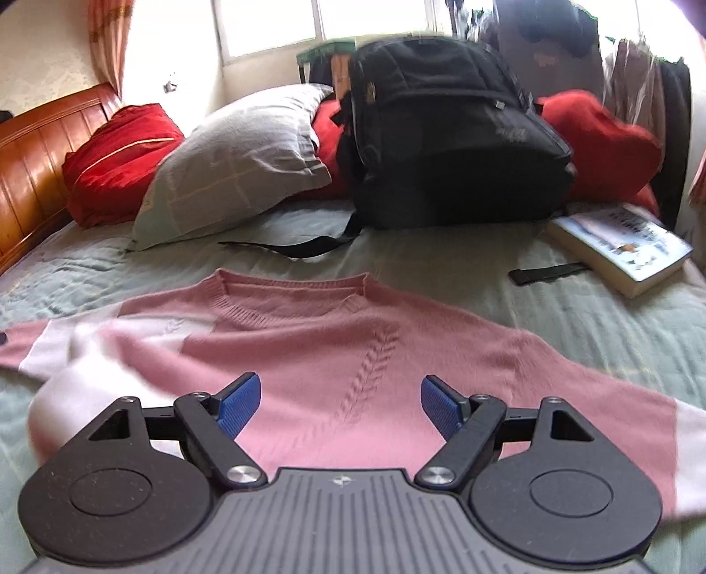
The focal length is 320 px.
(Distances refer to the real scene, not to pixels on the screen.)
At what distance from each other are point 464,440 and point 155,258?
60.9 cm

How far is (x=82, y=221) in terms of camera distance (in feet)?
2.664

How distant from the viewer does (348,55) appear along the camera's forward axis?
130.0cm

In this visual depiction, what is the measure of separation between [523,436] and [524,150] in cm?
37.5

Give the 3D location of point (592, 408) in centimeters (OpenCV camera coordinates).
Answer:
(20.4, 8.6, 19.9)

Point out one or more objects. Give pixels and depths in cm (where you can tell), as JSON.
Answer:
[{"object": "loose strap", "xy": [291, 247], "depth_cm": 45.2}, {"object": "grey pillow", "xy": [238, 164], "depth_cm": 52.3}, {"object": "wooden headboard", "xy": [31, 164]}, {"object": "pale green bedsheet", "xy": [441, 261], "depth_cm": 39.5}, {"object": "book", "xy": [622, 247]}, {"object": "black backpack", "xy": [441, 146], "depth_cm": 34.6}]

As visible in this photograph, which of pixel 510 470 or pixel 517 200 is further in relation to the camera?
pixel 517 200

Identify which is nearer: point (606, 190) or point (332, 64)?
point (606, 190)

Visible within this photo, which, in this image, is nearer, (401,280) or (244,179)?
(401,280)

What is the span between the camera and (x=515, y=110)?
363mm

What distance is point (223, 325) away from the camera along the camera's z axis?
0.341 meters

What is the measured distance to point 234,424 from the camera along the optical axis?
0.326 feet

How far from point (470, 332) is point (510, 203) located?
24.4 centimetres

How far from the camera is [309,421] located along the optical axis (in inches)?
9.15

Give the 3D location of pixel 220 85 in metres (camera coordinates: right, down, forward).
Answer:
(-0.946, -1.699, 2.027)

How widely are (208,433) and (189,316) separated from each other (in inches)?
12.91

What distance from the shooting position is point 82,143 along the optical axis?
3.198ft

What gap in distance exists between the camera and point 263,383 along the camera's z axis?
26.9 cm
